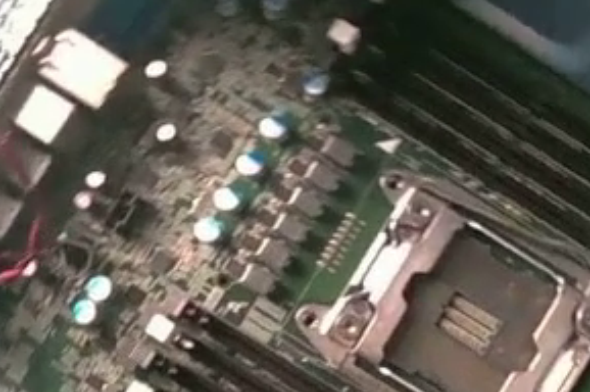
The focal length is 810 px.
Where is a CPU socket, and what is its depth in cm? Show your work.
Location: (482, 331)
Opposite edges: (355, 269), (578, 380)
Apparent size = sqrt((578 - 355)**2 + (380 - 269)**2) = 249 px
Physical size ~ 8.6 cm
Depth = focal length * physical size / apparent size = 810 * 8.6 / 249 = 28.0 cm
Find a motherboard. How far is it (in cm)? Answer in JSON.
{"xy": [378, 313], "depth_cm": 27.4}
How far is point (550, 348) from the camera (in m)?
0.28
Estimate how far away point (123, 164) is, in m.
0.28
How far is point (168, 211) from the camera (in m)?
0.28
